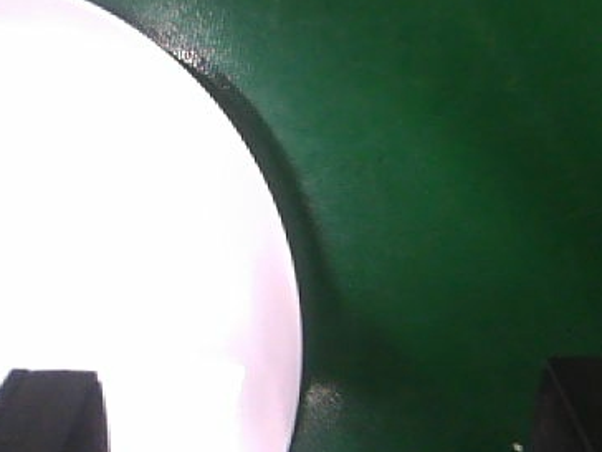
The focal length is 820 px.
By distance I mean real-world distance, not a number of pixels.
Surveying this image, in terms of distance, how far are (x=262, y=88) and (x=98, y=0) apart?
0.050 meters

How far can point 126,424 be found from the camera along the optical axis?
0.217 m

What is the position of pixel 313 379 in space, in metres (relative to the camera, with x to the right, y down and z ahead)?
(0.003, 0.041, 0.218)

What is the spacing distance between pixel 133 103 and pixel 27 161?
0.106 ft

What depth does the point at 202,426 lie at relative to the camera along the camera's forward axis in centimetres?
21.4

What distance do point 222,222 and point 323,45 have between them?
53 mm

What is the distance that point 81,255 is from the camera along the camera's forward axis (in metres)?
0.216

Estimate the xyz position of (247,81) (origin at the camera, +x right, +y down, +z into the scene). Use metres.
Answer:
(-0.014, -0.038, 0.215)

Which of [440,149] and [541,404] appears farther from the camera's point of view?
[440,149]

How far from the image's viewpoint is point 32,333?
0.219 m

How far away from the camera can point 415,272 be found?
214mm

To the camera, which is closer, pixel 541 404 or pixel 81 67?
pixel 541 404

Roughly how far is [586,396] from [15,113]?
0.165 m

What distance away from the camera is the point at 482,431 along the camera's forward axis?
21.4cm

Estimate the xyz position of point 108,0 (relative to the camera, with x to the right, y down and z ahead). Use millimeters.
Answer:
(-51, -60, 218)

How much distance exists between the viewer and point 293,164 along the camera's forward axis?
0.215 m

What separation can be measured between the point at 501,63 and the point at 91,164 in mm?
109

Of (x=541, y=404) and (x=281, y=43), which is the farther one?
(x=281, y=43)

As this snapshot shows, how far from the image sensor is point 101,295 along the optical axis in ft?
0.710

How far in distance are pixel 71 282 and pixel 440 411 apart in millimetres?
102

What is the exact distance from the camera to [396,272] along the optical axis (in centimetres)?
21.4
